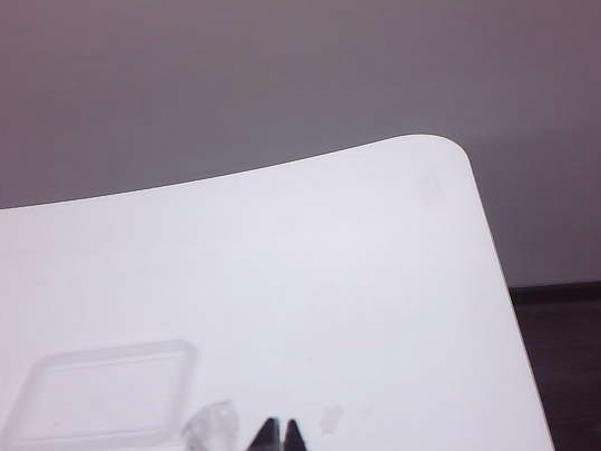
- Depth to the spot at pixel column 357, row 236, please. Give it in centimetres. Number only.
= 38.4
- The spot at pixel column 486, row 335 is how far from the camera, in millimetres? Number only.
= 300
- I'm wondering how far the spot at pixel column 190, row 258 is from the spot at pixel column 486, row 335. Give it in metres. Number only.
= 0.229
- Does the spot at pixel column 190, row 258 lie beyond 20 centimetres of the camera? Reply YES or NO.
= YES.
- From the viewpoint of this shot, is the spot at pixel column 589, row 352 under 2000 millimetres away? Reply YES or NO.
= YES.
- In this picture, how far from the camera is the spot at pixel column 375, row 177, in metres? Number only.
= 0.430
